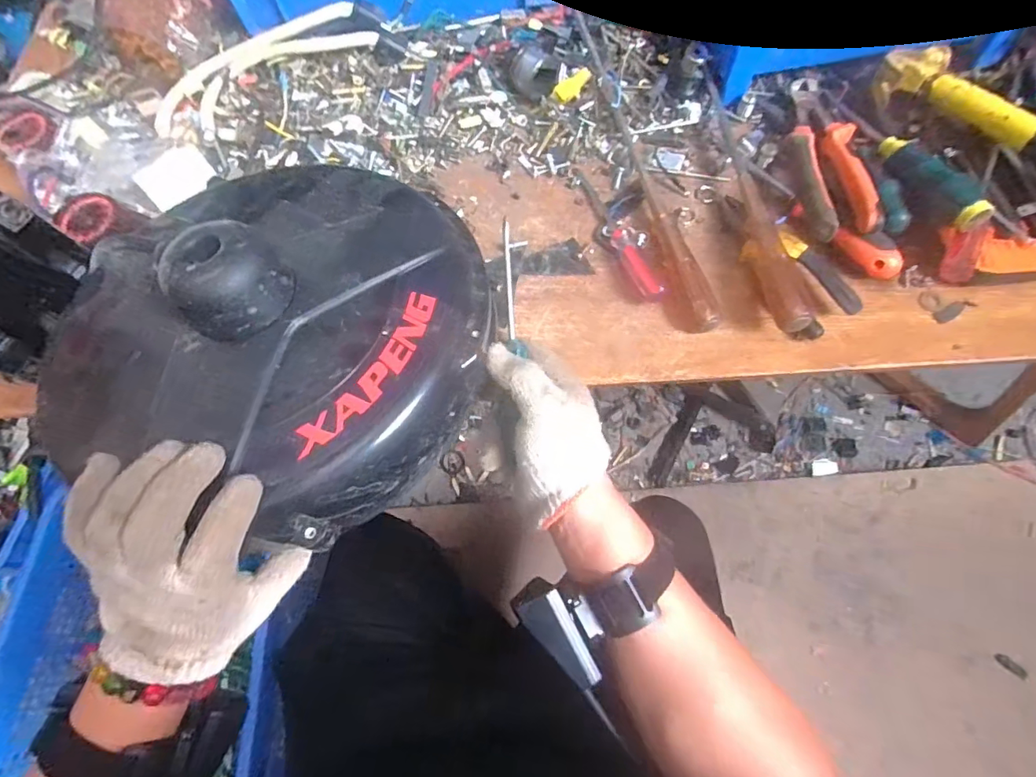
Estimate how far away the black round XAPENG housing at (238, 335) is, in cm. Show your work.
Opposite edges: (42, 357), (482, 357)
Physical size ≈ 29.3 cm
Size in the image = 482 - 42 = 440 px
Focal length ≈ 500 px
Distance from the camera = focal length × physical size / size in the image = 500 × 29.3 / 440 = 33.3 cm
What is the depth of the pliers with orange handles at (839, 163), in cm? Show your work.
Opposite edges: (790, 85), (883, 222)
Physical size ≈ 15.2 cm
Size in the image = √((883 - 790)² + (222 - 85)²) = 166 px
Distance from the camera = focal length × physical size / size in the image = 500 × 15.2 / 166 = 45.8 cm
